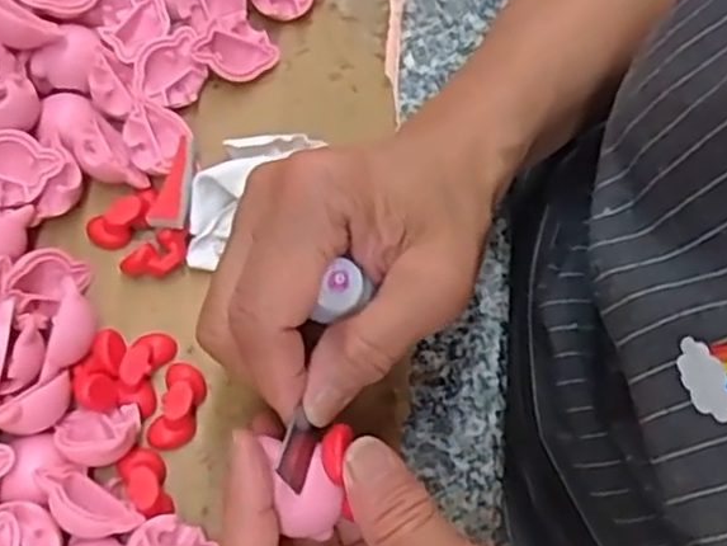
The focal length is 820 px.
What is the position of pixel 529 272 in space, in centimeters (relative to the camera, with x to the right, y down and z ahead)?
(8.2, 0.0, 40.6)

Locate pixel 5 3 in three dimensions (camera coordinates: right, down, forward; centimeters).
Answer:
(-13.9, -10.5, 32.1)

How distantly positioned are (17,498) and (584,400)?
0.225m

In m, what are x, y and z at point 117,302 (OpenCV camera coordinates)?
(-0.096, 0.012, 0.322)

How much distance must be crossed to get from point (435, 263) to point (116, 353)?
0.132 m

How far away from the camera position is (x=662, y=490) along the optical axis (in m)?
0.239

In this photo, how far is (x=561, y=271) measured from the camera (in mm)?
370

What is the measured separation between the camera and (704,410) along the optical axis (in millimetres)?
226

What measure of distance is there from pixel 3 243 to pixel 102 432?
79 mm

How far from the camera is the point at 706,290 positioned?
23.0cm

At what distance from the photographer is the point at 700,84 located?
0.234m

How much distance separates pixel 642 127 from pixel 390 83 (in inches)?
5.35

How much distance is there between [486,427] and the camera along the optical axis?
12.28 inches

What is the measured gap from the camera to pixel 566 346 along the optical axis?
36.0cm

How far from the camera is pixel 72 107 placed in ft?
1.116

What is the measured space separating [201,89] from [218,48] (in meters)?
0.019

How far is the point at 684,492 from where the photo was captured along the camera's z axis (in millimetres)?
232
